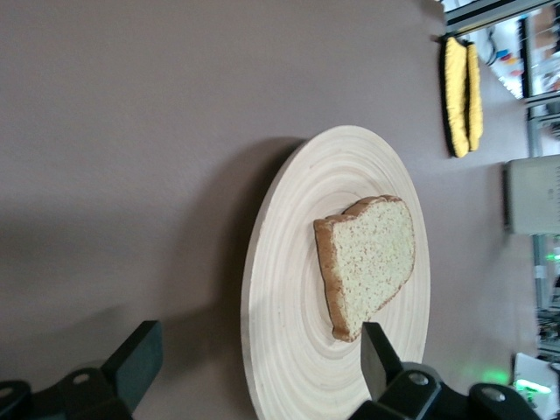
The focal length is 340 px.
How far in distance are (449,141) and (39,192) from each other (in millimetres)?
684

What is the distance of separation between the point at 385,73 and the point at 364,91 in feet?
0.244

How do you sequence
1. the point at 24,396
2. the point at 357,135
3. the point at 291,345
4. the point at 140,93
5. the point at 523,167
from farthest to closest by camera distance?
the point at 523,167 > the point at 357,135 > the point at 291,345 > the point at 140,93 > the point at 24,396

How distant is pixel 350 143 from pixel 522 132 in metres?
1.634

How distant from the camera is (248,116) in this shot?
0.268m

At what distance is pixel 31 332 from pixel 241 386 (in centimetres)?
14.9

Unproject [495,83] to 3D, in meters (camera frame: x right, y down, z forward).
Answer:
(0.686, -0.420, 1.083)

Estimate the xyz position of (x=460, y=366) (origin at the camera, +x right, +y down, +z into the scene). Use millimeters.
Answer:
(353, 303, 667)

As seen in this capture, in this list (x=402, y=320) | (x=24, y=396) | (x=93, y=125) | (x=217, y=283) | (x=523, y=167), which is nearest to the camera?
(x=24, y=396)

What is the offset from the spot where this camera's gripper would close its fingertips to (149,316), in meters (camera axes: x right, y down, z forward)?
(-0.069, -0.001, 0.036)

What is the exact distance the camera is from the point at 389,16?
47.8 cm

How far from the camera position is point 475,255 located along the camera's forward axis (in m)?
0.789

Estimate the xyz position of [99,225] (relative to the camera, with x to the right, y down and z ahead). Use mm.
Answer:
(-99, 6, 182)

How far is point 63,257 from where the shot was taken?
169 mm

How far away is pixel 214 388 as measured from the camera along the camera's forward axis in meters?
0.234

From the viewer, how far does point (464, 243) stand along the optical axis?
72.2cm

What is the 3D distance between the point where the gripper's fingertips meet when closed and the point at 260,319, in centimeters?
6.2

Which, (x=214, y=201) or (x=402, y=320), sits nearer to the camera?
(x=214, y=201)

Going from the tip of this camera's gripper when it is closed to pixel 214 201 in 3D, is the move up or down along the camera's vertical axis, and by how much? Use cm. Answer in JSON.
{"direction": "up", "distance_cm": 7.1}

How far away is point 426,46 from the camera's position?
0.589 meters

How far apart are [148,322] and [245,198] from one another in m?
0.136

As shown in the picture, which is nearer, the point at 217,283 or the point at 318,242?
the point at 217,283

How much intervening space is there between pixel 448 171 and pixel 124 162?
0.621 m

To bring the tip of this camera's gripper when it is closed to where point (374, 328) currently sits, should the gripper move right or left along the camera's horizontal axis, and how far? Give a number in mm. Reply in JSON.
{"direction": "right", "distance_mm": 49}

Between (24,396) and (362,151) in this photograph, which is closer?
(24,396)

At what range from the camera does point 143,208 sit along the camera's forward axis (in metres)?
0.201

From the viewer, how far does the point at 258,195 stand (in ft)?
0.902
